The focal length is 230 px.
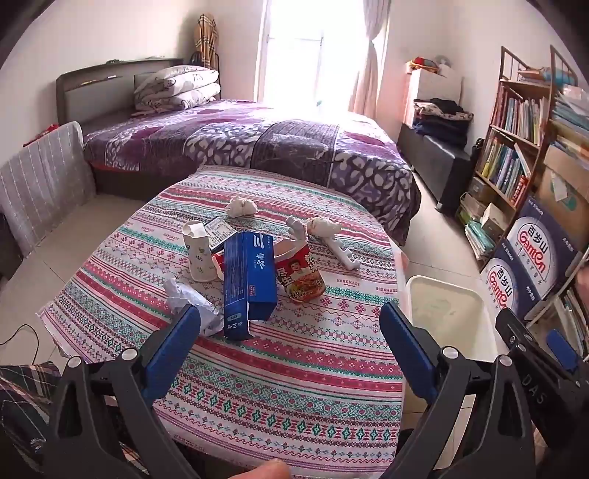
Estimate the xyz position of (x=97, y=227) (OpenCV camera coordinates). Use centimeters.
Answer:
(-92.8, -8.0, 79.7)

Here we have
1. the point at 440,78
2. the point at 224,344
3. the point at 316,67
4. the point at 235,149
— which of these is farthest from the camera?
the point at 316,67

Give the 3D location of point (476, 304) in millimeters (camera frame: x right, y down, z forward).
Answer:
(416, 136, 367)

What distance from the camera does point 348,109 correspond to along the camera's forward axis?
215.9 centimetres

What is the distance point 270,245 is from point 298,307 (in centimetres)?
10.1

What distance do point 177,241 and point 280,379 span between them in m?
0.32

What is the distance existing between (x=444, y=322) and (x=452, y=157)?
3.443 ft

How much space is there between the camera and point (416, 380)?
0.07 m

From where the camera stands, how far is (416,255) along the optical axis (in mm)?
866

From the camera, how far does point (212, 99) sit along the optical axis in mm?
1829

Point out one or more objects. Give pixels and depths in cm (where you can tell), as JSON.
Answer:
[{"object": "blue carton", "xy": [250, 284], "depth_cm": 27.6}, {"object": "red instant-noodle cup", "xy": [300, 273], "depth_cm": 31.6}, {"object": "crumpled white wrapper", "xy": [191, 300]}, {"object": "white paper cup", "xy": [199, 252], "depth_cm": 31.5}]

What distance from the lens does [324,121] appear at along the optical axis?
3.588ft

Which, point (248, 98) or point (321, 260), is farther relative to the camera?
point (248, 98)

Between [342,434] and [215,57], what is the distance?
3.22 m

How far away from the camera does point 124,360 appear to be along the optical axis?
58 millimetres

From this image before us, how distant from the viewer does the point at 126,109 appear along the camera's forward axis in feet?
4.21

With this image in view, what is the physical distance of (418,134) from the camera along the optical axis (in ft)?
5.08

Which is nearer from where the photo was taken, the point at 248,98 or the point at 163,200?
the point at 163,200
